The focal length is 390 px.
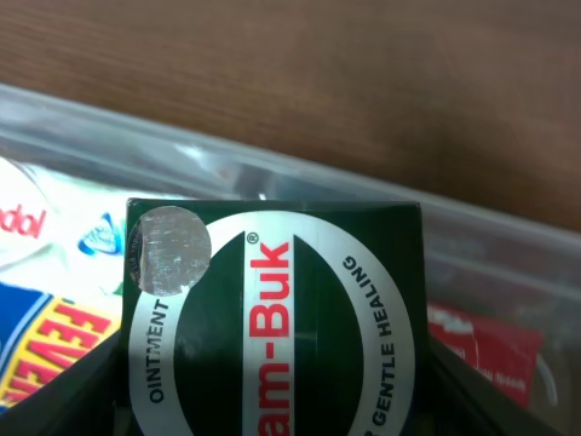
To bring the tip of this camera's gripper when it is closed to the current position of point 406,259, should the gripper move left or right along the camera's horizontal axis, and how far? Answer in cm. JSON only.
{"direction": "right", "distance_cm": 2.8}

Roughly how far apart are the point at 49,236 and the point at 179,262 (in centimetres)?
9.6

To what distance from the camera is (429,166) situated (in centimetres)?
22.8

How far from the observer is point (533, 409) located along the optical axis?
0.618ft

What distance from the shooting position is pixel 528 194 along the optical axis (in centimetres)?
22.4

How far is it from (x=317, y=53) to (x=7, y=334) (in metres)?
0.226

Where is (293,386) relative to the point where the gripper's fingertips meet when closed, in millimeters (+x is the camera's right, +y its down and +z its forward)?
(5, -2, -19)

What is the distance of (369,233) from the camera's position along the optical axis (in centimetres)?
8.1

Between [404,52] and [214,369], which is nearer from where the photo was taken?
[214,369]

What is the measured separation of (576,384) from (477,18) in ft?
0.728

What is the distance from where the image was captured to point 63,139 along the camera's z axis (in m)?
0.144

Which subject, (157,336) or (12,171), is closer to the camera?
(157,336)

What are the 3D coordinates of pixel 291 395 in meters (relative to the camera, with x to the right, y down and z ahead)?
(0.000, 0.034, 0.075)

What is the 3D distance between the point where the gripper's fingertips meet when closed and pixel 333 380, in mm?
22

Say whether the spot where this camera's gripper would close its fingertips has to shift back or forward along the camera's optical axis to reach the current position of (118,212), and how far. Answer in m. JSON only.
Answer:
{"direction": "forward", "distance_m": 0.052}

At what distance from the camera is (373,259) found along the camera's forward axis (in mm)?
81

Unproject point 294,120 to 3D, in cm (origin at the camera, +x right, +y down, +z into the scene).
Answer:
(0.2, -5.8, 23.6)

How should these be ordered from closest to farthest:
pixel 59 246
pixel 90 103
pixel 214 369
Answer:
pixel 214 369 → pixel 59 246 → pixel 90 103

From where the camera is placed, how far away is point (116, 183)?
6.16 inches

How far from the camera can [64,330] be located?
0.164 metres

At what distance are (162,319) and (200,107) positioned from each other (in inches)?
7.35

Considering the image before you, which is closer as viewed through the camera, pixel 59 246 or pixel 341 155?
pixel 59 246

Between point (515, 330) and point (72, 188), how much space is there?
184 mm

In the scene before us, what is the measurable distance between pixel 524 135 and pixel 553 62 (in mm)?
58

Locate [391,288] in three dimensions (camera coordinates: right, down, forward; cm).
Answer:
(2.0, 1.4, 8.0)

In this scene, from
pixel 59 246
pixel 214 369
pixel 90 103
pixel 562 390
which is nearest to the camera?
pixel 214 369

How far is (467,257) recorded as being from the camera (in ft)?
0.695
